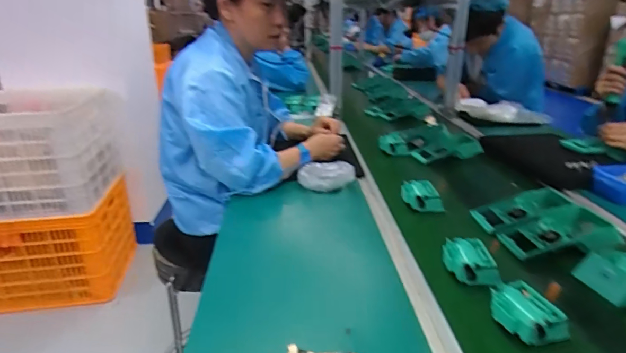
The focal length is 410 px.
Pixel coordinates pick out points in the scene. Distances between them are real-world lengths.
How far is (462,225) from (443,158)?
387 millimetres

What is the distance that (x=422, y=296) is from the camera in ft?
1.841

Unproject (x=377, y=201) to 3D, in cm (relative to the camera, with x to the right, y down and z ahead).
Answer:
(13.7, 5.3, 86.2)

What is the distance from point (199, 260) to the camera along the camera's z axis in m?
1.068

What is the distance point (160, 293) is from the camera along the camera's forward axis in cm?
169.8

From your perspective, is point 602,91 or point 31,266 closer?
point 602,91

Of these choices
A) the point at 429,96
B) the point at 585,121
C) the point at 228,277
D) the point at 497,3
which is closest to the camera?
the point at 228,277

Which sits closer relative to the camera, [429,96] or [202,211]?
[202,211]

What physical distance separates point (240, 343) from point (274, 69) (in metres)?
1.258

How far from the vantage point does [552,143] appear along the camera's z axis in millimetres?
1194

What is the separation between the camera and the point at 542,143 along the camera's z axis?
3.949ft

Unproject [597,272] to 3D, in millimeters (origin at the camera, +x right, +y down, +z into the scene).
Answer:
(400, 134, 561)

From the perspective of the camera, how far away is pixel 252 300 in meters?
0.946

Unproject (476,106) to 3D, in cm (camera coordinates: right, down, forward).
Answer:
(63.9, -27.4, 157.5)

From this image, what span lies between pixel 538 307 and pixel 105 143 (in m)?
1.604

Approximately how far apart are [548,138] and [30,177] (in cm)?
173.9

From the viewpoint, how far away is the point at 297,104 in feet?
5.346

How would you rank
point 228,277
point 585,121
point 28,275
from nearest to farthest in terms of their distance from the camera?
1. point 228,277
2. point 585,121
3. point 28,275

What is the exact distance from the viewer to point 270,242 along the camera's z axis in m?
0.924

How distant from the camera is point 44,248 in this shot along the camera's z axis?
1.571m

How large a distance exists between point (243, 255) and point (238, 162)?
23.3 cm

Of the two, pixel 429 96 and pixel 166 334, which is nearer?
pixel 166 334

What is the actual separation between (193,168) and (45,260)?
104.8 cm
